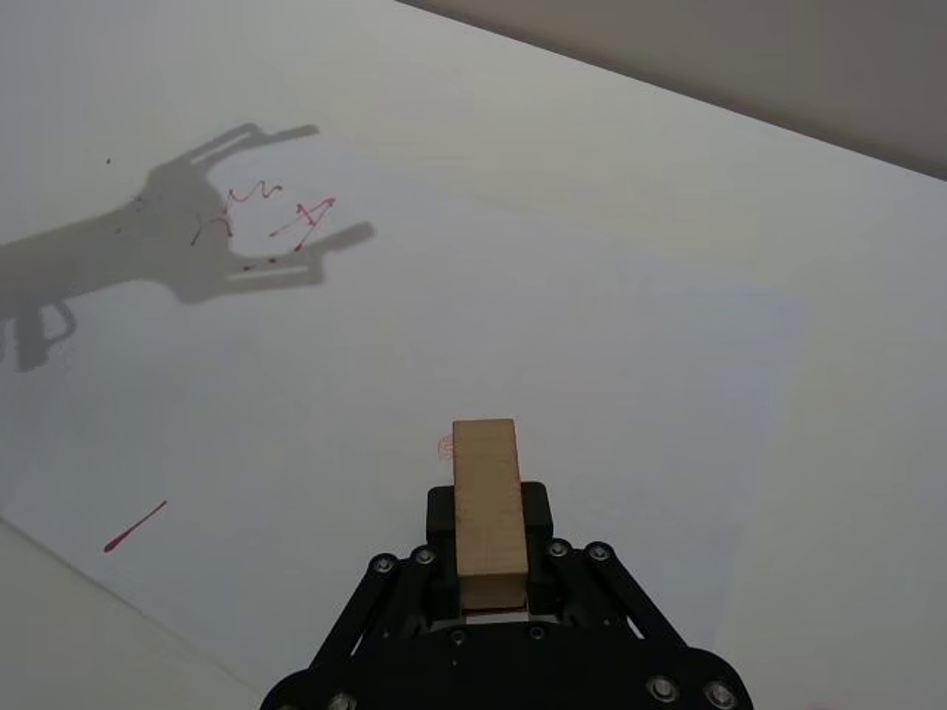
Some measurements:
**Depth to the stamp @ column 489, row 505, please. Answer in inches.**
6.0 inches.

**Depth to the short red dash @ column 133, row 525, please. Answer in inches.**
7.0 inches.

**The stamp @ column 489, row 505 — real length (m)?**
0.051 metres.

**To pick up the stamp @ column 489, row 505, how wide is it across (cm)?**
1.8 centimetres.

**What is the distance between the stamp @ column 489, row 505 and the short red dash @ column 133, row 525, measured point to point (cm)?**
11.3 centimetres.

